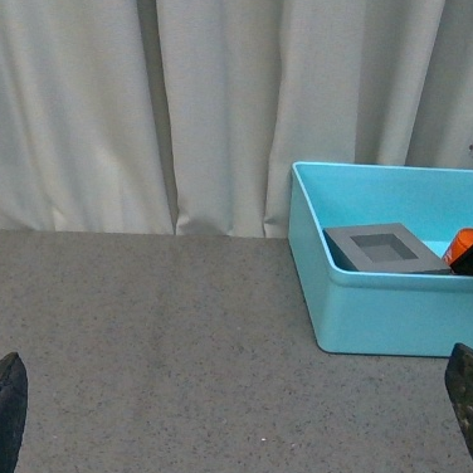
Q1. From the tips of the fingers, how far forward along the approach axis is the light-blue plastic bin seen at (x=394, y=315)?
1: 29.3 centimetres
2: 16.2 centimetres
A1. 1

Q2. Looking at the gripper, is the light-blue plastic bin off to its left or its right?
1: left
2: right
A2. 2

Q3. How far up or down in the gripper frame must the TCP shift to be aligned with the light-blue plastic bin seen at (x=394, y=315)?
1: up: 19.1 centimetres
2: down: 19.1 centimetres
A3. 2

